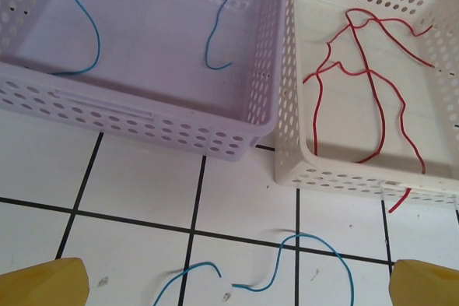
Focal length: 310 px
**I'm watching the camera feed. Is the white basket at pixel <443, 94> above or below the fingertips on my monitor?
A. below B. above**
B

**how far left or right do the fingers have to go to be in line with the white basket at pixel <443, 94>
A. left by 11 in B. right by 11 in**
B

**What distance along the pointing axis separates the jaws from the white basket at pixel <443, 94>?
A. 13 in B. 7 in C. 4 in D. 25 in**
A

